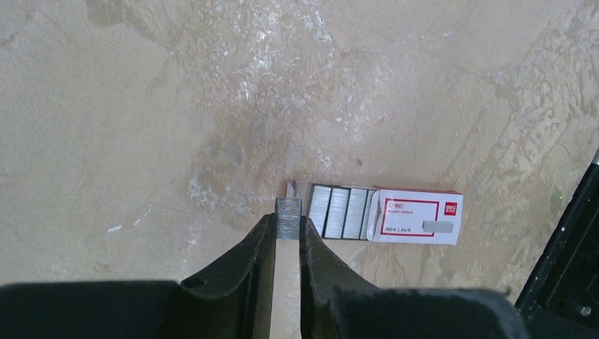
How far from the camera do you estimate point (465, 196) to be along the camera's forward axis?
0.238 metres

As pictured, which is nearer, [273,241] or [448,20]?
[273,241]

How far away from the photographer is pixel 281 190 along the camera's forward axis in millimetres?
208

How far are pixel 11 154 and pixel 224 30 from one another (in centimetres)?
14.3

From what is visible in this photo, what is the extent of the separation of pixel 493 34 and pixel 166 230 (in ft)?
0.878

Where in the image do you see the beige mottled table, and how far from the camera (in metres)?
(128,127), 0.183 metres

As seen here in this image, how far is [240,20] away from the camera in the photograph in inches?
7.27

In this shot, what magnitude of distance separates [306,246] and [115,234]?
152mm

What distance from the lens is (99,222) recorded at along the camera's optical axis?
0.189m

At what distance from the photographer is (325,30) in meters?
0.195

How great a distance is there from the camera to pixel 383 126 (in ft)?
0.703

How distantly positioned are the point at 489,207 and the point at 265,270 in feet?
0.729

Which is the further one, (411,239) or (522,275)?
(522,275)

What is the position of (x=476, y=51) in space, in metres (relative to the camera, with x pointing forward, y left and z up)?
(0.218, -0.125, 0.087)

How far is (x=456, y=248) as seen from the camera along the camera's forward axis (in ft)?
0.801

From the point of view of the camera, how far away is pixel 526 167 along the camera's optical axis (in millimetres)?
244

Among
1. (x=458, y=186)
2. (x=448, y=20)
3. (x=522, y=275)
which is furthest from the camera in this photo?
(x=522, y=275)

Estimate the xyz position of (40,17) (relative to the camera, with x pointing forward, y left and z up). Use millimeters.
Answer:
(165, 145, 85)
